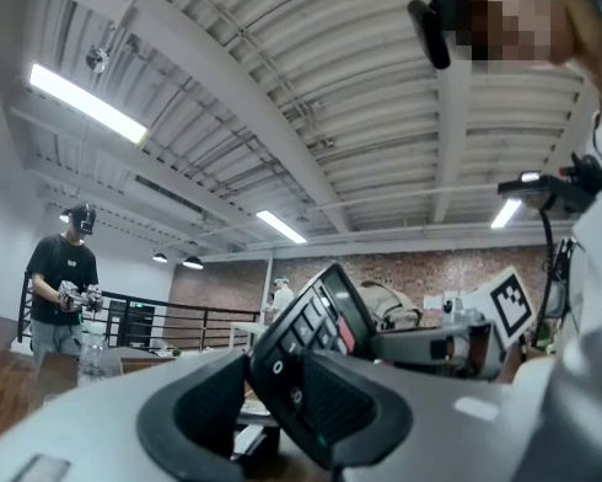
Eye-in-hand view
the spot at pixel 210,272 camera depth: 5.41 m.
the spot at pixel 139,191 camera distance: 2.36 m.
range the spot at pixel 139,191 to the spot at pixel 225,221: 1.94 m.
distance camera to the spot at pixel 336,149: 2.19 m.
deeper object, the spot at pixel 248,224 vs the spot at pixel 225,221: The spot at pixel 225,221.
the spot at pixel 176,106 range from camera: 1.48 m.
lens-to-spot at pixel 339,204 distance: 2.59 m.
